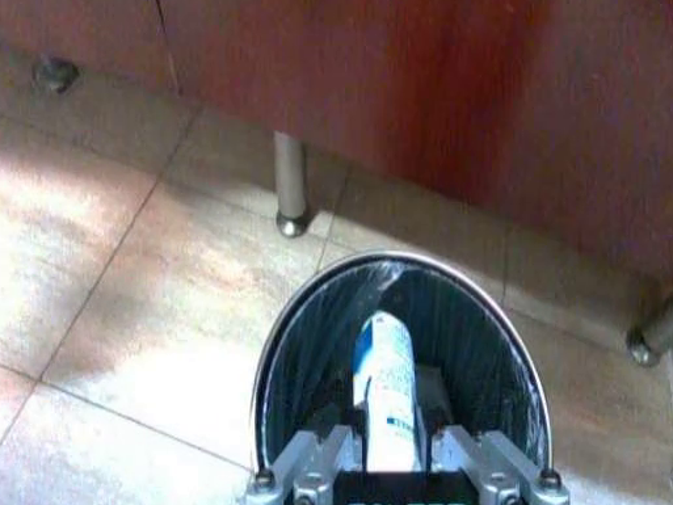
Input: How far from the camera would you say the point at 634,63 is?
Output: 373 mm
Input: How far from the camera would you say the point at 217,366 is?
Output: 628 mm
Input: How far from the camera would you say the point at 21,315 is?
Output: 650 mm
Input: How far from the camera would you say the point at 28,339 is?
Output: 633 mm
